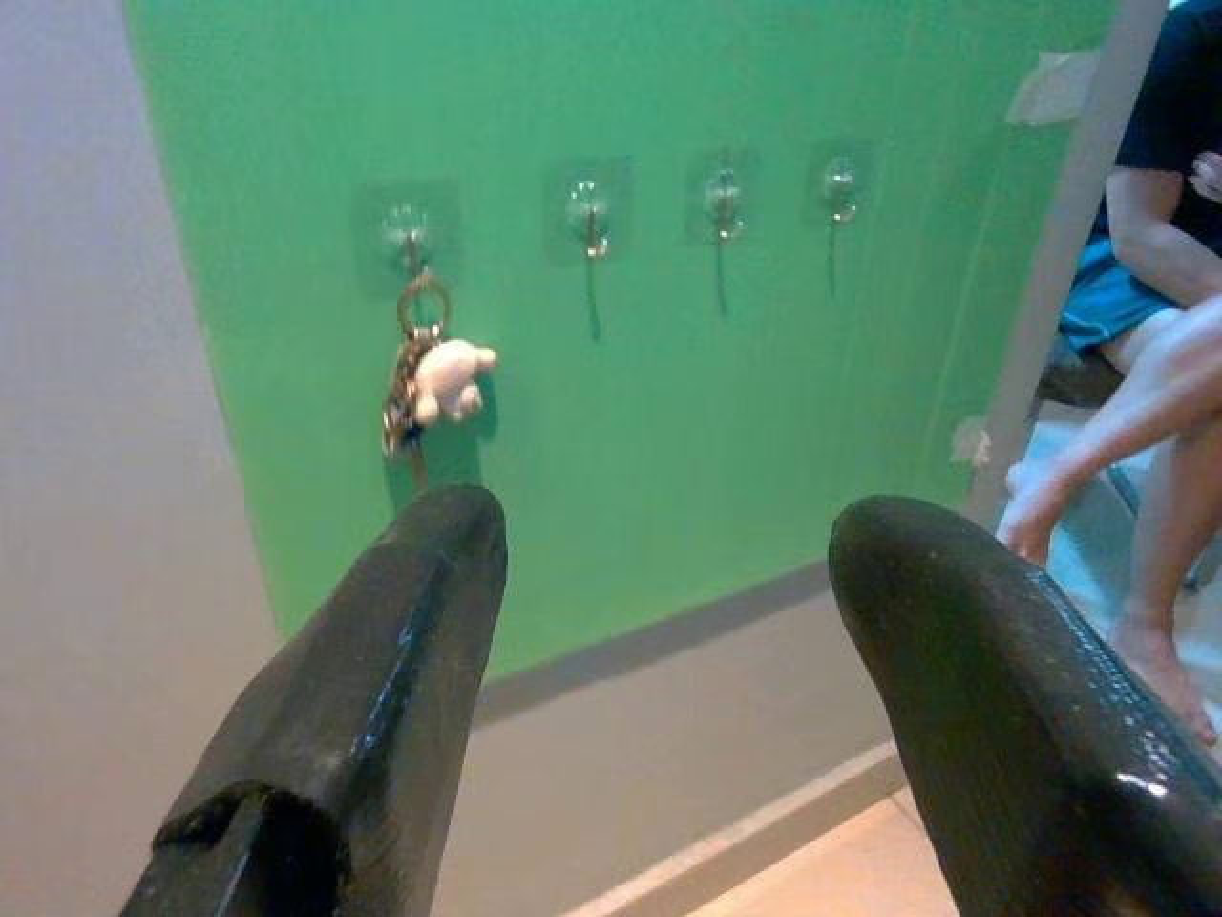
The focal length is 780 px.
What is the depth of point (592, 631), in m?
0.536
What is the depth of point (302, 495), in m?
0.378
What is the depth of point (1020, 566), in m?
0.076
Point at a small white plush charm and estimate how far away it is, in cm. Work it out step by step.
Pixel: (447, 390)
Edges: (455, 341), (455, 419)
Span in the image = 419 - 341 = 78 px
Real span ≈ 3.8 cm
Depth = focal length · real span / span in the image = 780 · 3.8 / 78 = 38.0 cm
